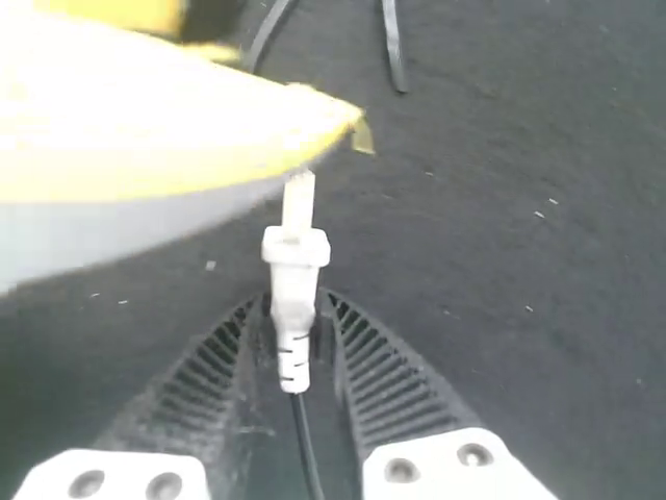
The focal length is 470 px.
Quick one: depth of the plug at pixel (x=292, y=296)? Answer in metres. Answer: Around 0.121 m
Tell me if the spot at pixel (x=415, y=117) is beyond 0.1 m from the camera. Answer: Yes
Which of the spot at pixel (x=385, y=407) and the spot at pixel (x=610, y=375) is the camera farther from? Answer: The spot at pixel (x=610, y=375)
